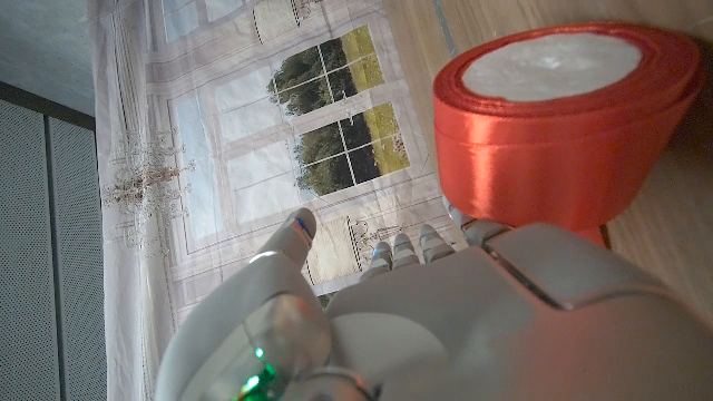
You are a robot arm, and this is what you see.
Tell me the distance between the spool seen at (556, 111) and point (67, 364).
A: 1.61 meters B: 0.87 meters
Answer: A: 1.61 meters
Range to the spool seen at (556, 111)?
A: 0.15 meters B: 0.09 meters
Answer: B: 0.09 meters
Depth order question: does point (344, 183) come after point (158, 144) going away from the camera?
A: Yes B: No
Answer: B: No
